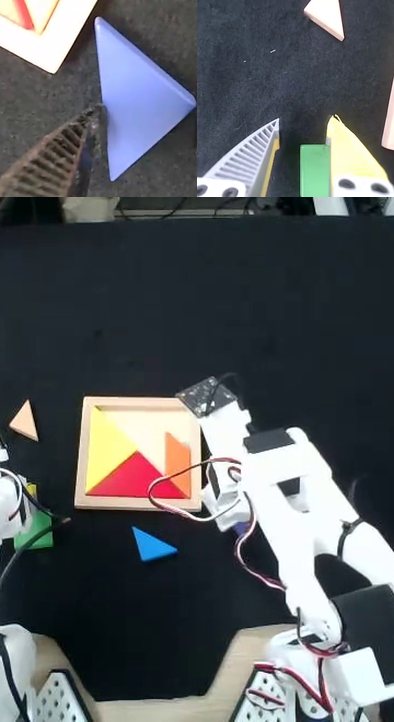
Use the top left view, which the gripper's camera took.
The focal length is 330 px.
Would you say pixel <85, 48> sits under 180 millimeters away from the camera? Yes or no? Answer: Yes
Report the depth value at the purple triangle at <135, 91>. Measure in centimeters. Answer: Around 11.6 centimeters
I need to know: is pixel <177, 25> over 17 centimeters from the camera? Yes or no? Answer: No
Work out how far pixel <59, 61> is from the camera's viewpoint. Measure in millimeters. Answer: Around 117 millimeters
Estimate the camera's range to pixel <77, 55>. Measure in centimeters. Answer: Around 12.1 centimeters
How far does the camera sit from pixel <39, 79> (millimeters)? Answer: Around 127 millimeters
